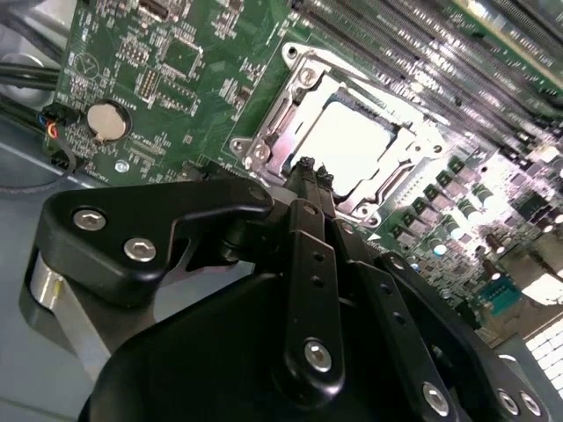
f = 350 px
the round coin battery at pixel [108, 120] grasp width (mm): 23
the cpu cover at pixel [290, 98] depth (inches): 6.8
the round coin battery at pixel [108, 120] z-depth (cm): 18.2
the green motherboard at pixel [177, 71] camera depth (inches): 6.8
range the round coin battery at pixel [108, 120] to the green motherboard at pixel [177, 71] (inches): 1.8
